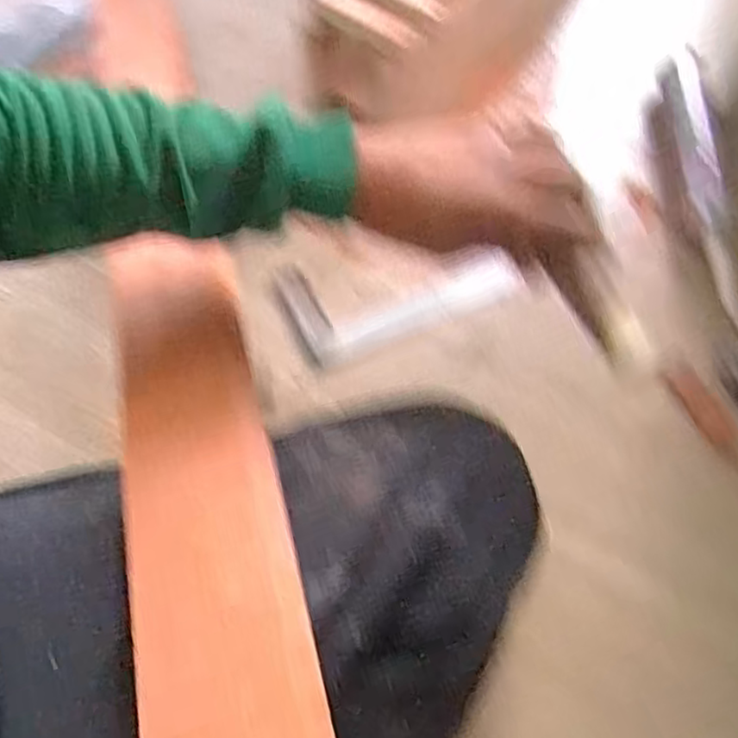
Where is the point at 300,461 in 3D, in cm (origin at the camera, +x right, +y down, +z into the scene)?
(-4.0, 5.4, 39.5)

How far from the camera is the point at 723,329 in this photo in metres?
0.557

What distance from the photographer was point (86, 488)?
1.476 feet

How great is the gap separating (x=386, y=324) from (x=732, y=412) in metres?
0.288

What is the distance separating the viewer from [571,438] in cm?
53.0

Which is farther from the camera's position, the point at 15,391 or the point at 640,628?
the point at 15,391

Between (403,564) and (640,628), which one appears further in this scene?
(640,628)

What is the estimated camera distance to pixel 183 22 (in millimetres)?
852

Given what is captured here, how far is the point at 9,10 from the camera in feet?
3.019

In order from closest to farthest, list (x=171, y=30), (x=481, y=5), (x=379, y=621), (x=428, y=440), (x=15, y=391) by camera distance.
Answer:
(x=379, y=621) < (x=428, y=440) < (x=15, y=391) < (x=481, y=5) < (x=171, y=30)

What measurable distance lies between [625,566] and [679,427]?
0.115 meters

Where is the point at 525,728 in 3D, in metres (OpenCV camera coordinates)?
(0.108, 0.249, 0.471)

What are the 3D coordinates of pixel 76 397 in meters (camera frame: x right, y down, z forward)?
(-0.254, 0.024, 0.592)

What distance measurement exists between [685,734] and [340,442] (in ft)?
1.037

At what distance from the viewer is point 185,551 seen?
14.39 inches

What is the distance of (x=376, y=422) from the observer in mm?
426

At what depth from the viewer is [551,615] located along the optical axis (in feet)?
1.644

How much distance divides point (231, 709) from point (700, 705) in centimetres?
34.2

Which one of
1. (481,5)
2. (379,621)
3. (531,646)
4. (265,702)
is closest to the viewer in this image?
(265,702)

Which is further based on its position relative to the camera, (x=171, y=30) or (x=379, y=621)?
(x=171, y=30)

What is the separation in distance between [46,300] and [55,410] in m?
0.102

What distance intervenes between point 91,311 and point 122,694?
356mm

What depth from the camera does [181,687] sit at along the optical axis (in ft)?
1.066
